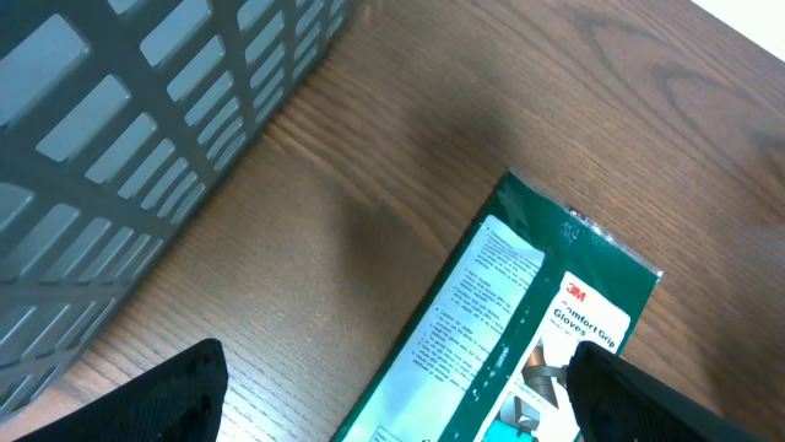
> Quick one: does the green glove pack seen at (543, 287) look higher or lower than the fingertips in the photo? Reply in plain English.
In the photo, the green glove pack seen at (543, 287) appears higher than the fingertips.
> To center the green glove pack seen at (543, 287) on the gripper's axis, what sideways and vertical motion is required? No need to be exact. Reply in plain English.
You'd move 105 millimeters to the right and 93 millimeters down.
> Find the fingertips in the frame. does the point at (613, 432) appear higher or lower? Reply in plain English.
The point at (613, 432) is lower in the frame.
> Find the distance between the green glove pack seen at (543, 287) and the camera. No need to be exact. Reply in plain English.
It's about 280 millimeters away.
